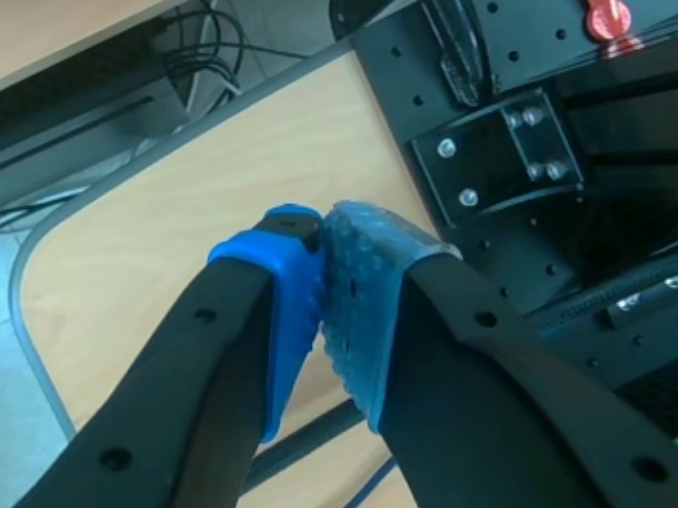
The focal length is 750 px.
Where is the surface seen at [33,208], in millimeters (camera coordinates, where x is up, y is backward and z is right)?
(65, -1033, -438)

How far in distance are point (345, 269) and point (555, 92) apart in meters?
0.280

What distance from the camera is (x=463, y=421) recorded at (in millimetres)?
94

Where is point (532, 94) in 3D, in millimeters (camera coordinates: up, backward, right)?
(82, -390, 98)

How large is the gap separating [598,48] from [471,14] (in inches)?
3.41

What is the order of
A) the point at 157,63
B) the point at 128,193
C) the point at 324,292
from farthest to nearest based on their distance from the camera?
1. the point at 157,63
2. the point at 128,193
3. the point at 324,292

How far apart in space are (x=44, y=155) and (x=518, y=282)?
0.439m

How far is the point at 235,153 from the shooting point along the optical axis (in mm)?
420

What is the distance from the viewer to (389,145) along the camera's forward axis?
43.2 cm

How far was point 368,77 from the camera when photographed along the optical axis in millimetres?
420

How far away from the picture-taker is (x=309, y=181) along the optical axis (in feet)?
1.408

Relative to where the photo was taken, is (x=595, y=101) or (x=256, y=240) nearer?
(x=256, y=240)

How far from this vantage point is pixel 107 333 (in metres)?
0.415

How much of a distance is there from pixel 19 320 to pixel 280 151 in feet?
0.573

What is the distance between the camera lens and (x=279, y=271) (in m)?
0.107

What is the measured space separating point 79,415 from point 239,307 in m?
0.356

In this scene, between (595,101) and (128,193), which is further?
(128,193)

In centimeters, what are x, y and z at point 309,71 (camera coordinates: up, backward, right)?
(10.4, -42.3, -1.7)

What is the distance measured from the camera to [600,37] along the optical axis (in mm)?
426

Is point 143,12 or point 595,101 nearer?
point 595,101

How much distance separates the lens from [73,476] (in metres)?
0.066

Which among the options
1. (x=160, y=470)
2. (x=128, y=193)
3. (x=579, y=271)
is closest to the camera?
(x=160, y=470)

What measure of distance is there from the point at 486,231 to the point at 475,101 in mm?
73
